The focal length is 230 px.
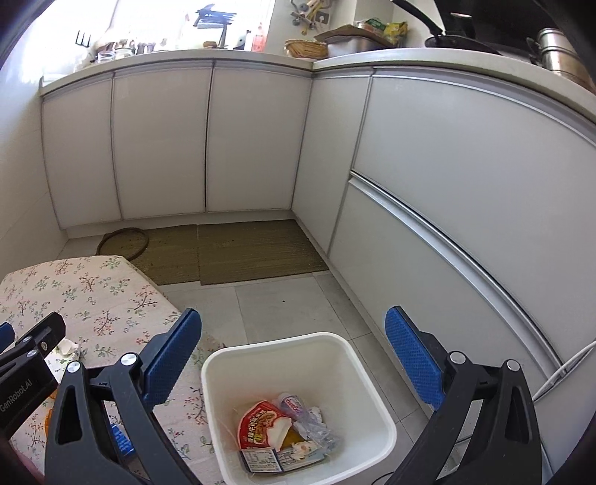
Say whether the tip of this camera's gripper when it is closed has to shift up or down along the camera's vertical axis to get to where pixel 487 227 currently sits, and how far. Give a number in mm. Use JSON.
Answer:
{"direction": "up", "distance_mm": 69}

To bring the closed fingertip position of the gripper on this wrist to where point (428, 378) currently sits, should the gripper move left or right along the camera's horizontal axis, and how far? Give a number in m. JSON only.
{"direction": "right", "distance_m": 0.048}

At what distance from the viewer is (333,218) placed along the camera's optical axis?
76.1cm

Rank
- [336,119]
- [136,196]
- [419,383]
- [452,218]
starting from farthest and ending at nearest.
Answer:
[136,196], [336,119], [452,218], [419,383]

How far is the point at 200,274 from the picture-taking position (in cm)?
77.2

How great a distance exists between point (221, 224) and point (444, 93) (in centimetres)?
99.8

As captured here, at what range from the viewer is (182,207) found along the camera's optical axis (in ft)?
2.976

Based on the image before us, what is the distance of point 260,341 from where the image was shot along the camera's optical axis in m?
0.599

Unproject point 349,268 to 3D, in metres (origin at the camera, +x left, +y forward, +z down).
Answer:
(-0.175, 0.698, 0.068)

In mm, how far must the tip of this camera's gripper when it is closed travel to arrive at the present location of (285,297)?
638

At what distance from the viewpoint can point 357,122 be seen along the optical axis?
57.3 centimetres

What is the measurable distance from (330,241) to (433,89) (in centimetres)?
57.8

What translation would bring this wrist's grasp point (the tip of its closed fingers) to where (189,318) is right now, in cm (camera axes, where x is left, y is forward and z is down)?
(4.8, -3.6, -0.4)

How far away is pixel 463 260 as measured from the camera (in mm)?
336

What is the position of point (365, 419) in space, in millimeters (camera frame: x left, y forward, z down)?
(-111, 265, 264)

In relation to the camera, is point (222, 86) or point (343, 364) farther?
point (222, 86)

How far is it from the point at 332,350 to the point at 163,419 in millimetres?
276

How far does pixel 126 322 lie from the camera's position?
286 mm

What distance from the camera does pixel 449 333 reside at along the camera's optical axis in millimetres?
358

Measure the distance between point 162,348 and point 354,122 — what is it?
69.3 cm

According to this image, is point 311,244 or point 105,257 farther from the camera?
point 311,244

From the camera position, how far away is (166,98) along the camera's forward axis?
61.9cm

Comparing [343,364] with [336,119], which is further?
[336,119]

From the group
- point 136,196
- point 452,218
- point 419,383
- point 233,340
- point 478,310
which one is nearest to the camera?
point 419,383

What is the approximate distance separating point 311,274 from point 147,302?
0.619 m

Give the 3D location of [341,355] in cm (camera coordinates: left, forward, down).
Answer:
(-7.7, 33.2, 17.2)

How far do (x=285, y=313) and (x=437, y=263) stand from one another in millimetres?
469
